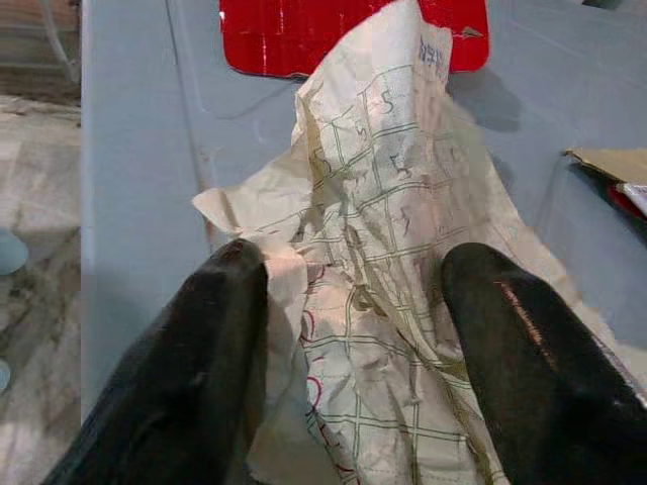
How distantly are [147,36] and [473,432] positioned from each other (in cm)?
16.6

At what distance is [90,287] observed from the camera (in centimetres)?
9.7

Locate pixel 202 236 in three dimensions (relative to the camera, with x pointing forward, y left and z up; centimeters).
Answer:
(11.3, 3.2, 0.1)

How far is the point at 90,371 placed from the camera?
3.40 inches

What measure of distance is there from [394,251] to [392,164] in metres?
0.02

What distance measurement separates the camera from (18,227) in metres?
0.88

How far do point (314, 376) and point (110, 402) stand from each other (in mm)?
40

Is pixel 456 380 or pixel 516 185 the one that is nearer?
pixel 456 380

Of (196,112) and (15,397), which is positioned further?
(15,397)

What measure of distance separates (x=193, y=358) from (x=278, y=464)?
32 mm

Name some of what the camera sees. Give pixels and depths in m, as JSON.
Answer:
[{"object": "crumpled paper", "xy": [388, 302], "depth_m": 0.097}]

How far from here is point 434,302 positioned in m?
0.09

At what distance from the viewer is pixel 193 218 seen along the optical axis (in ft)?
0.38

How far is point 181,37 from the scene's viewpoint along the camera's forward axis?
0.16 metres

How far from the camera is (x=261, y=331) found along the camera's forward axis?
0.287 ft

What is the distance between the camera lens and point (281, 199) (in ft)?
0.38

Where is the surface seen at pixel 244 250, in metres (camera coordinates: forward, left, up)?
(0.096, 0.018, -0.003)

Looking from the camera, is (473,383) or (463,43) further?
(463,43)
